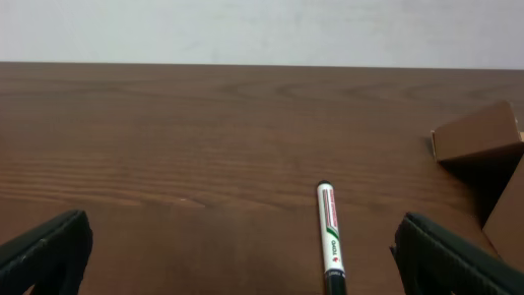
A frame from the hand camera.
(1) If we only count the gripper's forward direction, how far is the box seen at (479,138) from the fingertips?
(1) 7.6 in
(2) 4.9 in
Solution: 1
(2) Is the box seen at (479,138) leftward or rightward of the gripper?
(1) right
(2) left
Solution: 1
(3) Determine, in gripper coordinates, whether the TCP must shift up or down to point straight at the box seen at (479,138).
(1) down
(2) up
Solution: 1
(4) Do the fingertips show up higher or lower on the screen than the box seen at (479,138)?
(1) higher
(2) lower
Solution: 2
